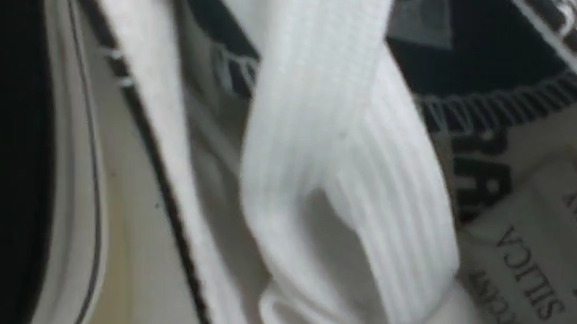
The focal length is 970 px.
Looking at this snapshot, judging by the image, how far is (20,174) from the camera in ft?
0.46

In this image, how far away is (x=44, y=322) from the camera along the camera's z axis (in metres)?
0.15

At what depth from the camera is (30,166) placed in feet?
0.47

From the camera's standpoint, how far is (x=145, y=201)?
0.25 m

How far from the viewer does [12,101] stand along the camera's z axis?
137 mm
